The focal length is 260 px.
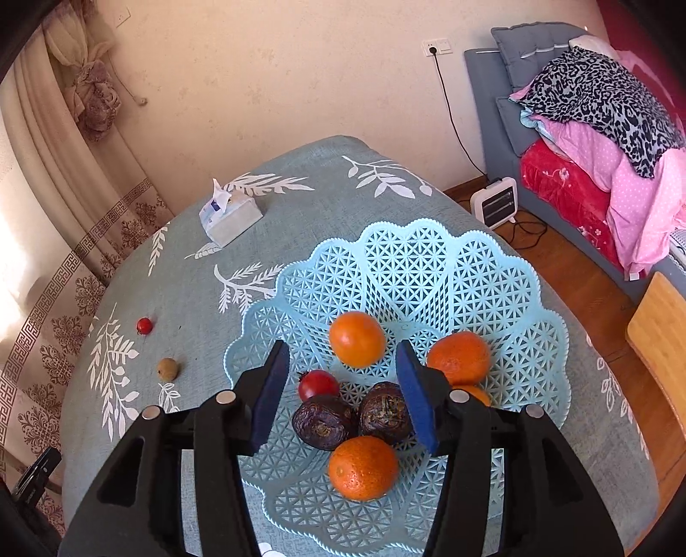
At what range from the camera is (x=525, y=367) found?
0.117 m

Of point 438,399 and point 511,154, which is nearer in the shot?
point 438,399

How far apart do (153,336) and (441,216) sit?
42.5 cm

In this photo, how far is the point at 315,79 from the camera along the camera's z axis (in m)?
0.895

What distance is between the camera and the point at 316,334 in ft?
0.697

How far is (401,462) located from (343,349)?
8.5 centimetres

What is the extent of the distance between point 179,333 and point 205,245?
7.81 inches

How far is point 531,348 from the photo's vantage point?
0.117 m

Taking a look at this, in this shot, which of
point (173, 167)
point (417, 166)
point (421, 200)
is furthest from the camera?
point (417, 166)

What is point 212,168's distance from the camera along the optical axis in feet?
3.382

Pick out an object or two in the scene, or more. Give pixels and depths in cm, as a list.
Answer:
- blue basket (428, 265): 19.2 cm
- small red fruit (318, 384): 16.8 cm
- orange (357, 340): 16.3 cm
- small heater (497, 203): 108.3 cm

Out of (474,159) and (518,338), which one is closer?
(518,338)

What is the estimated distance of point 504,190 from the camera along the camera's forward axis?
1051mm

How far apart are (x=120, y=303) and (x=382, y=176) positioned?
0.605m

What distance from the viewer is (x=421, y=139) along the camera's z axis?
3.865 ft

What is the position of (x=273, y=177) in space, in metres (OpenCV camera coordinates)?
(-0.140, -0.218, 0.514)

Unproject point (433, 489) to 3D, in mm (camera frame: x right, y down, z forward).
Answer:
(51, 113, 104)

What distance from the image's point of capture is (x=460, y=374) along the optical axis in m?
0.130
